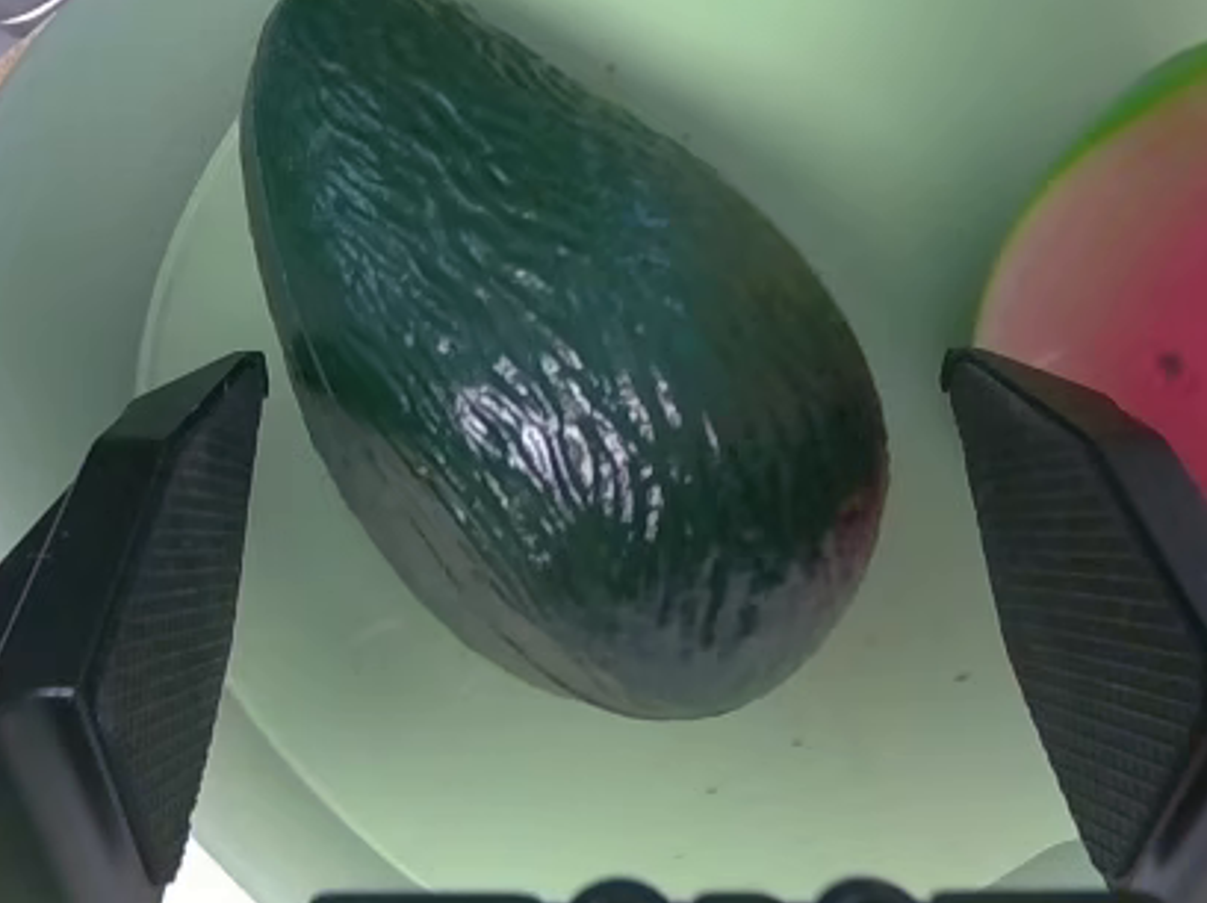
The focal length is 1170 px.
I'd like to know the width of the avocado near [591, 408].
The breadth of the avocado near [591, 408] is about 5.4 cm.
